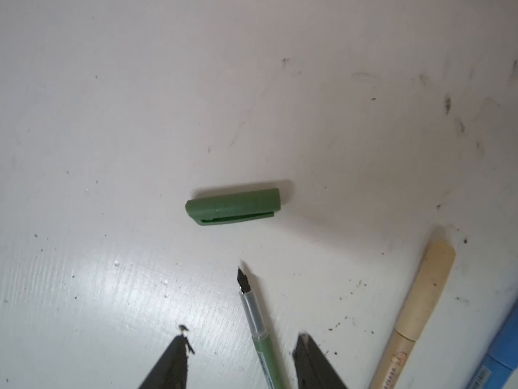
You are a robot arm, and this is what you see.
**Which edge of the image, right or left, should be trimmed inward to remove the green pen at [253, 312] while keeping the tan pen cap at [436, 266]?**
left

**Looking through the camera, which side of the tan pen cap at [436, 266] does the green pen at [253, 312] not sit on, left or right?**
right

